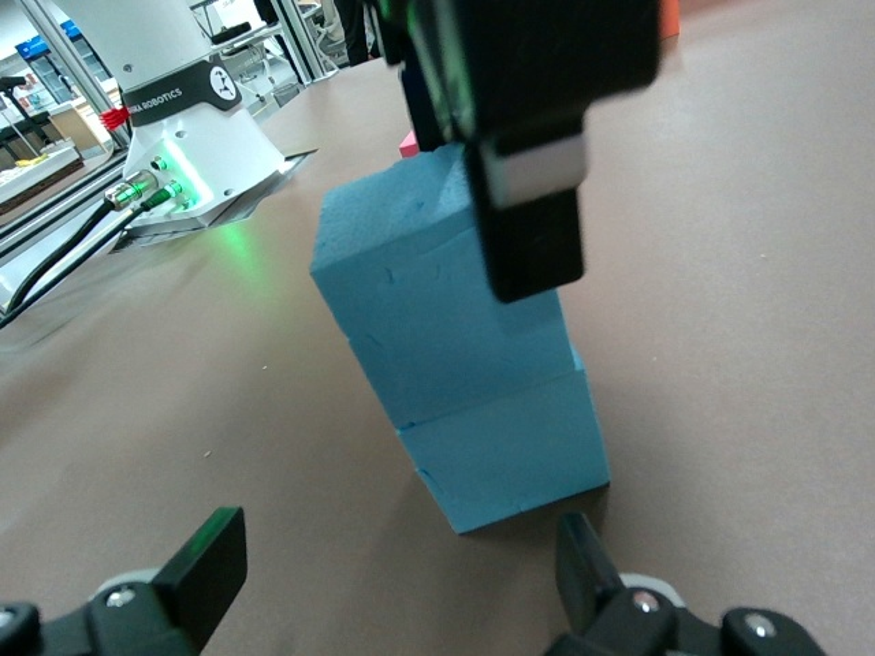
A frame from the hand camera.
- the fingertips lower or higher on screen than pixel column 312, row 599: higher
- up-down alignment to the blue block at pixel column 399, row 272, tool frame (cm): 8 up
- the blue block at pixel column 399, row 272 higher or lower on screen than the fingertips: higher
